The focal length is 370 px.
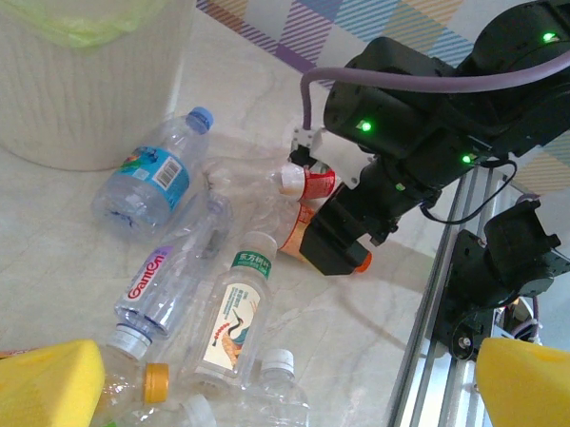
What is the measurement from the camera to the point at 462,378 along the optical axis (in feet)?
1.397

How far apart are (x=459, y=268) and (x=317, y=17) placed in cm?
51.2

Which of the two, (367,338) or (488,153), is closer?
(488,153)

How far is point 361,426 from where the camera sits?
1.180ft

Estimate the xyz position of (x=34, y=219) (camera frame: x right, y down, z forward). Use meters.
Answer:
(-0.256, 0.006, 0.378)

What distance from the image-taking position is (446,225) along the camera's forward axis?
0.574 m

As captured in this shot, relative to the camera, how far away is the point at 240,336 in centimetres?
31.5

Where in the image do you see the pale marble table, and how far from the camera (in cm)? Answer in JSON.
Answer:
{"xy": [44, 236], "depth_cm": 37.1}

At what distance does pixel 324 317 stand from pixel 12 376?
1.217 ft

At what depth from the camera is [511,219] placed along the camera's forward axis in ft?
1.360

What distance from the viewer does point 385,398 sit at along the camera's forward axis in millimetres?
384

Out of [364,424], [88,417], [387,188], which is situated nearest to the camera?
[88,417]

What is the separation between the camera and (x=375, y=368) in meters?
0.400

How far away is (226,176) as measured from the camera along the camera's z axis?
0.433m

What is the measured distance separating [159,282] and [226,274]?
0.064 m

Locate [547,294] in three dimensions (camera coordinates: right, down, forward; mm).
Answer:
(394, 121, 552)

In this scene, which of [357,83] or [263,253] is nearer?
[357,83]

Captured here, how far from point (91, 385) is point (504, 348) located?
96 mm
